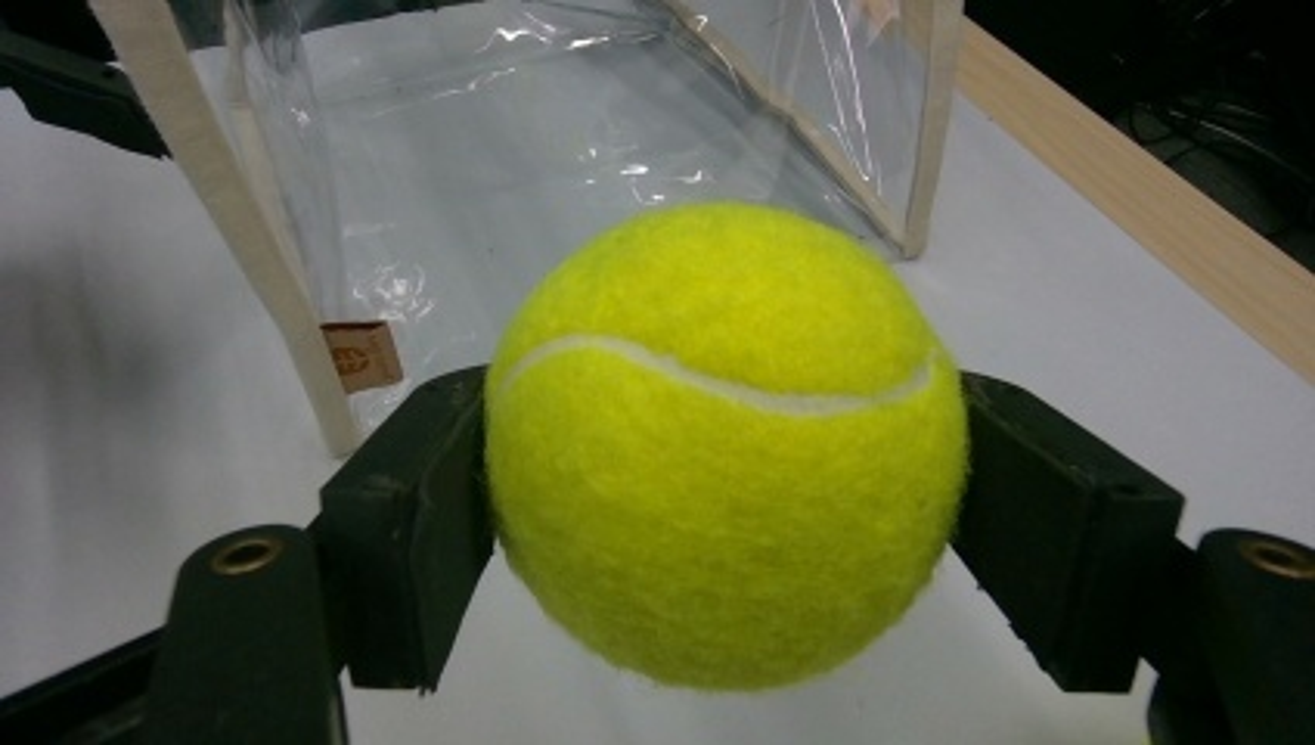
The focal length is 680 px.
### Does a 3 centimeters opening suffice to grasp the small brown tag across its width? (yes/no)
Yes

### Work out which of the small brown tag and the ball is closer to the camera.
That's the ball.

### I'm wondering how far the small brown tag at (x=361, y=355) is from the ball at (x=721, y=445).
15.8 centimeters

